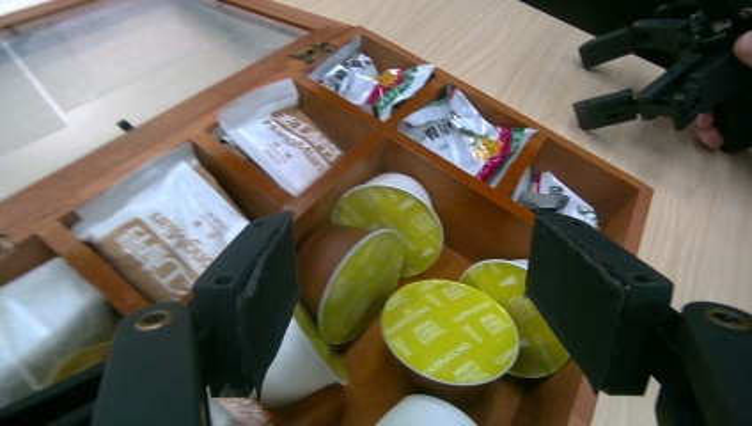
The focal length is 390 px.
Q: what is distance of the green-lidded pods to the camera
Answer in a sentence.
A: Along the camera's viewing axis, the green-lidded pods is 150 millimeters out.
Q: Check whether the width of the green-lidded pods is under 100 millimeters. (Y/N)
A: Y
